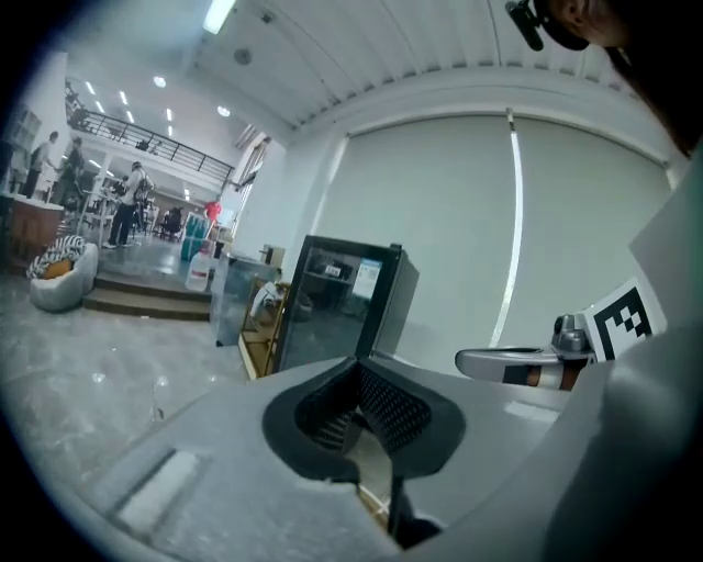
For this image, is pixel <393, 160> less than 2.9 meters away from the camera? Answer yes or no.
yes
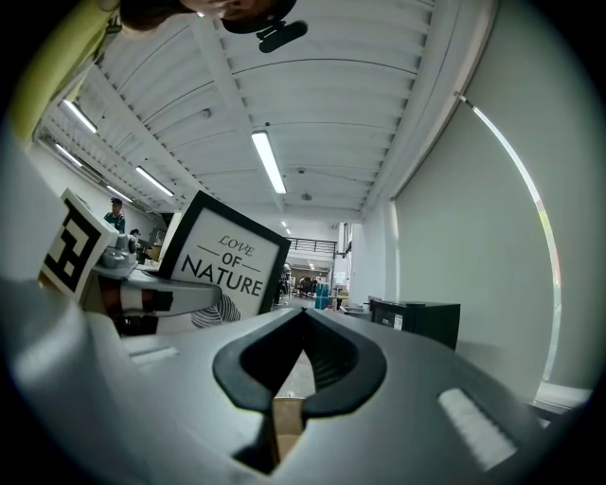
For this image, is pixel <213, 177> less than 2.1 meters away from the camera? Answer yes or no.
no
